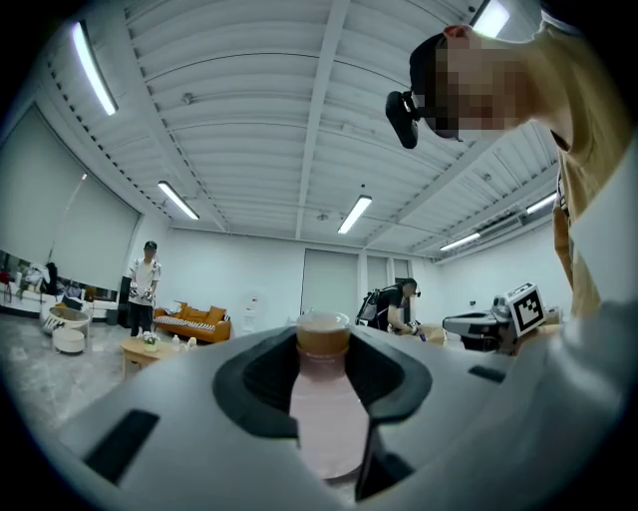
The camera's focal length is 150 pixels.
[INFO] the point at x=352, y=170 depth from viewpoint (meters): 1.82
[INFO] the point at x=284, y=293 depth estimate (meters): 3.41
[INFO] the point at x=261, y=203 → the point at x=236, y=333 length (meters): 2.89
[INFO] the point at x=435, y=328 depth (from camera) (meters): 2.34
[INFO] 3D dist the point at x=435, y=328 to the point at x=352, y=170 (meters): 3.22
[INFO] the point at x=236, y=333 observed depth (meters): 2.94
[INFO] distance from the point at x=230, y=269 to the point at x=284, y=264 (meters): 1.32
